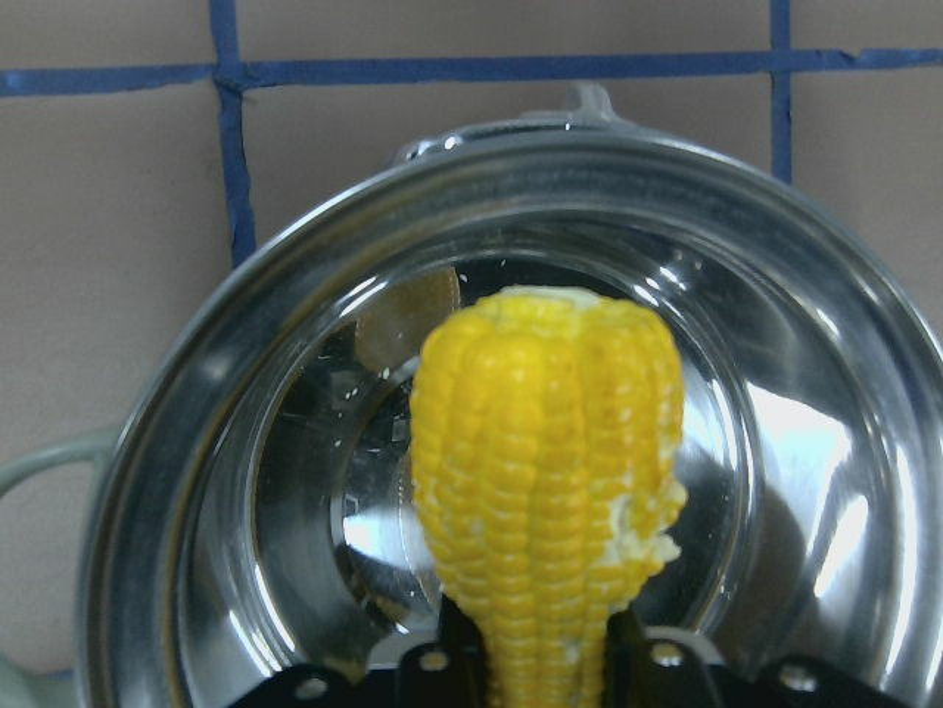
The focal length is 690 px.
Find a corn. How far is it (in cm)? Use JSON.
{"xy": [545, 404], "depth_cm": 11.6}
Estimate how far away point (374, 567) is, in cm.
25.7
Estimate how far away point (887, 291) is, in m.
0.186
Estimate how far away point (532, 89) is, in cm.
29.2
